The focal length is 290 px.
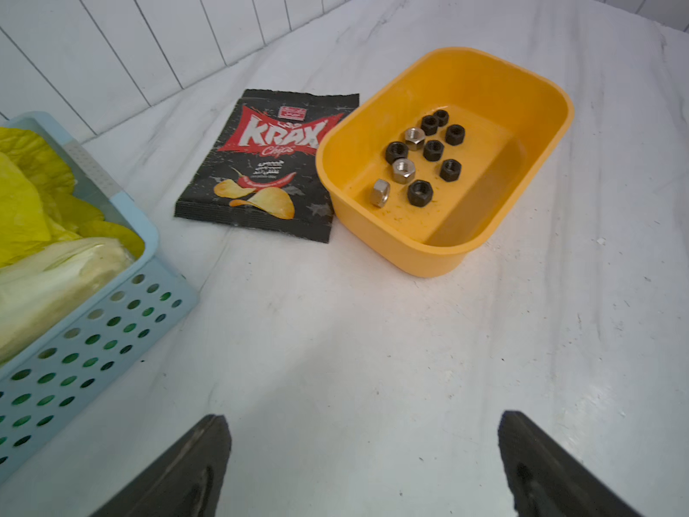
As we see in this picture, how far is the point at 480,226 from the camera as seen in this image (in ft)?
0.914

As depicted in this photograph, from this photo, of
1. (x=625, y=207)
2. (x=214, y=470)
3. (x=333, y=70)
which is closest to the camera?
(x=214, y=470)

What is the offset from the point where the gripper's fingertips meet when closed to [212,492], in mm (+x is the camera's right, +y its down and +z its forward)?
(-42, 14, -8)

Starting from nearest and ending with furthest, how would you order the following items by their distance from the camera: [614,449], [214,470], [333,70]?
1. [214,470]
2. [614,449]
3. [333,70]

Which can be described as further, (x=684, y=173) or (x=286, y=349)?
(x=684, y=173)

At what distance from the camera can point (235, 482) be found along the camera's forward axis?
200mm

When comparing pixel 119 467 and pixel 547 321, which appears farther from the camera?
pixel 547 321

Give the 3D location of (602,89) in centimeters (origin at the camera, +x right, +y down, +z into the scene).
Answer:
(34.3, -21.0, 37.5)

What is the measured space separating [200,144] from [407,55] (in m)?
0.310

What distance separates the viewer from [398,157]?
1.010ft

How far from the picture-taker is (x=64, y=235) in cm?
21.9

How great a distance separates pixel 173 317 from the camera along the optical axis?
0.795 feet

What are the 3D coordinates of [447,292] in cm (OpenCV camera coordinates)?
(9.2, 2.8, 25.5)

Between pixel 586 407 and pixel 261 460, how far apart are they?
0.793 feet

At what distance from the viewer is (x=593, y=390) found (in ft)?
0.714

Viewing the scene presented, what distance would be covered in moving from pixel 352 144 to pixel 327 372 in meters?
0.198

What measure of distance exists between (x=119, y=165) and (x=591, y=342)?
1.631 feet

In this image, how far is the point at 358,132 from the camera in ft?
0.924

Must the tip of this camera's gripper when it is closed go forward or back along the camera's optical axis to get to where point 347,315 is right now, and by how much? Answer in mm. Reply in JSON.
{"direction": "forward", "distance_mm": 153}

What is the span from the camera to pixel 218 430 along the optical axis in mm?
90

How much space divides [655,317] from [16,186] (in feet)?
1.611

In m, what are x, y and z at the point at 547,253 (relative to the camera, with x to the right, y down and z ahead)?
(0.192, -0.004, 0.269)

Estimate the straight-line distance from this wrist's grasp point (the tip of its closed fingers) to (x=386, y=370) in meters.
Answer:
0.141

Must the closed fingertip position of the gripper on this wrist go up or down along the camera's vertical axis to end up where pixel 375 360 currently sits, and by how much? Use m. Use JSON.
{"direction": "down", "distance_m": 0.026}

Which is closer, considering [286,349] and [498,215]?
[498,215]

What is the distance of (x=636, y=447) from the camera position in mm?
201

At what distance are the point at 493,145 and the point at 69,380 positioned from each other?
42.8 centimetres
